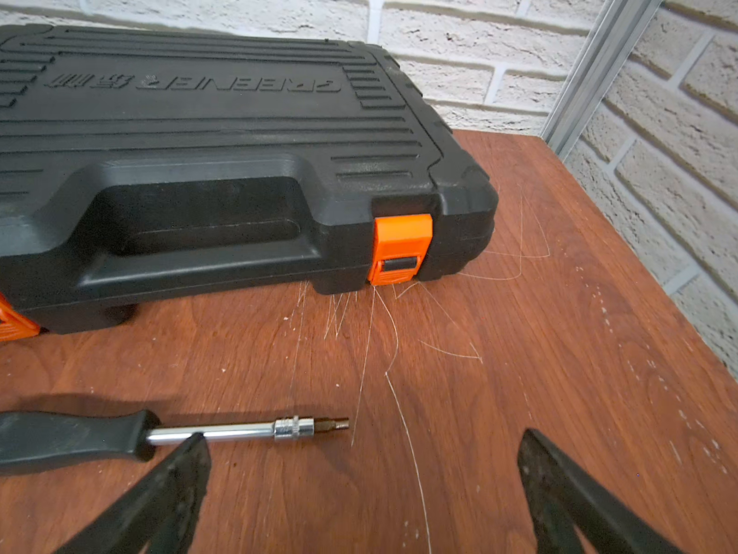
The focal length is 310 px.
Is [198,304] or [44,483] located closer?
[44,483]

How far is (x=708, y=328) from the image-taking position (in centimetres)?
28.6

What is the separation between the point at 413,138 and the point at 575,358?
18.1 cm

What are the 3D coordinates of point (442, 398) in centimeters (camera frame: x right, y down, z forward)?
(4.3, 6.8, 18.8)

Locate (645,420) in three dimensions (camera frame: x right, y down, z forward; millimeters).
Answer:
(174, 85, 200)

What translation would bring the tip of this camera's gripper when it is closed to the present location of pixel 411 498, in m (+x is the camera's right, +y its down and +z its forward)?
(0.021, 0.053, 0.059)

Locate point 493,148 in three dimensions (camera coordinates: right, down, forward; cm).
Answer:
(15.4, -14.9, 38.6)

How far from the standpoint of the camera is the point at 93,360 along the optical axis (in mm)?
171

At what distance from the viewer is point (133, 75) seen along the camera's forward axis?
209 millimetres

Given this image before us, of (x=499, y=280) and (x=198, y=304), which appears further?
(x=499, y=280)

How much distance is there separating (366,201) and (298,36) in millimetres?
280

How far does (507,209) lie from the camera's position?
31.5 centimetres

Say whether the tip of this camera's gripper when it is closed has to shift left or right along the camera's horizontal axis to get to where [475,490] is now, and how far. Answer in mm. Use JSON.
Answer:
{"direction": "right", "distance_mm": 55}

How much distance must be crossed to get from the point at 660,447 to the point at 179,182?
1.017 ft

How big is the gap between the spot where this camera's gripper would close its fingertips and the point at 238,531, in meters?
0.090

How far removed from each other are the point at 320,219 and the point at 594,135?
0.431m

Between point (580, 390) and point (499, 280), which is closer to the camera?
point (580, 390)

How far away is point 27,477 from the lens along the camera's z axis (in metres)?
0.138

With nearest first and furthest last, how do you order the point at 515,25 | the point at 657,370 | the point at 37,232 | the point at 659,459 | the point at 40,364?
the point at 37,232, the point at 40,364, the point at 659,459, the point at 657,370, the point at 515,25

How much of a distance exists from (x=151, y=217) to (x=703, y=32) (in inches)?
19.12

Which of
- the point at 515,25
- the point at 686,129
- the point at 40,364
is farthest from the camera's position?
the point at 515,25

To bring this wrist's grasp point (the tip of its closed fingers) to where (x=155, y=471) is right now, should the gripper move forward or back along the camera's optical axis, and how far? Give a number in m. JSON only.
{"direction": "back", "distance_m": 0.018}

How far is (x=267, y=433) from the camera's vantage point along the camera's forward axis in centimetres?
15.6

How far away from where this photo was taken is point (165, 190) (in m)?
0.161

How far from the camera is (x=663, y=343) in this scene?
0.240m

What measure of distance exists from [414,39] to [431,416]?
0.370 m

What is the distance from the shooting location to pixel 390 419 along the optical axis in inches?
6.91
